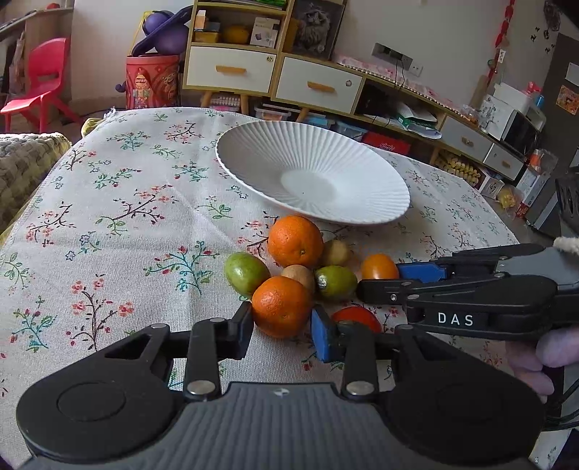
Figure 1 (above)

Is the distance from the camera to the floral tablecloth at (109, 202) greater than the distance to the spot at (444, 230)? No
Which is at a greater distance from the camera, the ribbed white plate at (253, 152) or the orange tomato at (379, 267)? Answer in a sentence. My answer is the ribbed white plate.
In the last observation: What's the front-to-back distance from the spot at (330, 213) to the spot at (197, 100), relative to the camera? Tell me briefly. About 87.3 cm further away.
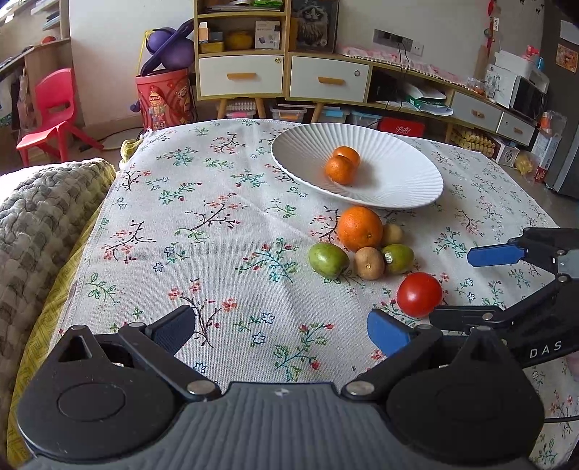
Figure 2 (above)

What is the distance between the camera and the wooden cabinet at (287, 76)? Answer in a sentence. It's about 99.2 cm away.
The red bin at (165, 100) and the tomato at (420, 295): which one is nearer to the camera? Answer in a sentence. It looks like the tomato is nearer.
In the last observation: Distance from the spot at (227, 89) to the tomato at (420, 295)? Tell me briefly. Roughly 114.1 cm.
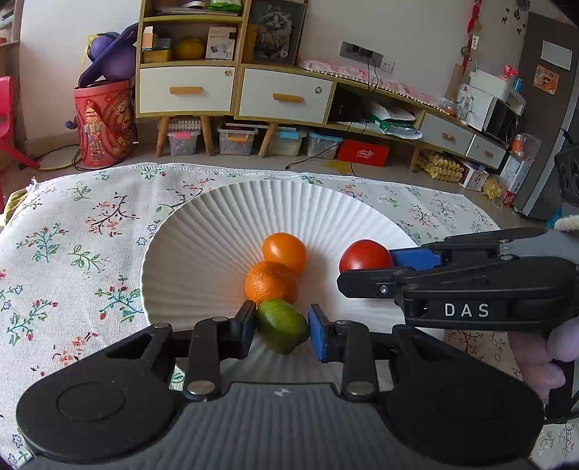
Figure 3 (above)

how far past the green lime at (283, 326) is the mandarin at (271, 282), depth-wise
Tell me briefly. Roughly 2.6 cm.
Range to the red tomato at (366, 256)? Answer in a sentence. That's 17.1 cm.
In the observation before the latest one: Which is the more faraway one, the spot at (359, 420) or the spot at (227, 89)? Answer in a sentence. The spot at (227, 89) sits farther back.
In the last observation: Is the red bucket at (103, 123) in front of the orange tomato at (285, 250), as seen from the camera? No
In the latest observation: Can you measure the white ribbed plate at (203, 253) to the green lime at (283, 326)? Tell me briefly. Around 8.3 cm, point to point.
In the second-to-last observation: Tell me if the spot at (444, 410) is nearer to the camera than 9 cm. Yes
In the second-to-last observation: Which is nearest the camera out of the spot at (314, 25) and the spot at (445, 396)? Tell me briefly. The spot at (445, 396), by the look of it.
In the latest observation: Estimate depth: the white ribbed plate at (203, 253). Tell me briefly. Somewhere near 18.8 cm.
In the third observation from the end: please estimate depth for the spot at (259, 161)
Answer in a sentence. Its depth is about 28.7 cm.
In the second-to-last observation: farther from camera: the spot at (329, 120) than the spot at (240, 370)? Yes
